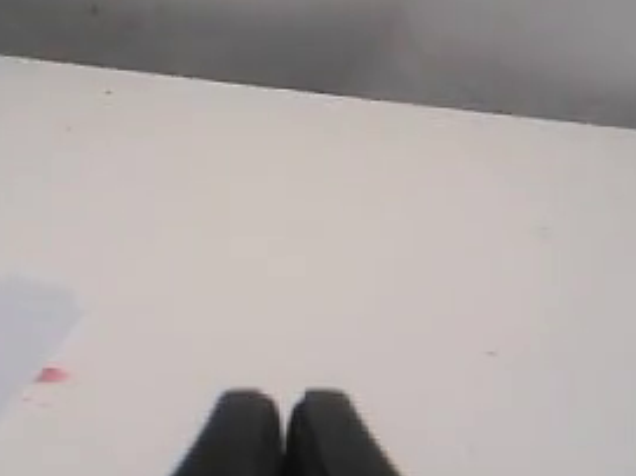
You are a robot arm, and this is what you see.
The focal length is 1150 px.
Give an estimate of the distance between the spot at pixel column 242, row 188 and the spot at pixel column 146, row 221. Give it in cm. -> 5.6
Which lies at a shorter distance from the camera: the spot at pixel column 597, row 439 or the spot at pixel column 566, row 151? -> spot at pixel column 597, row 439
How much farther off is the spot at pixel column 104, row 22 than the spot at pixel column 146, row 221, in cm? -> 21.6
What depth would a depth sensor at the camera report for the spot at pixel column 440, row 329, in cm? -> 49.4
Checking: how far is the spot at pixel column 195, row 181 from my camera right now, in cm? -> 58.6
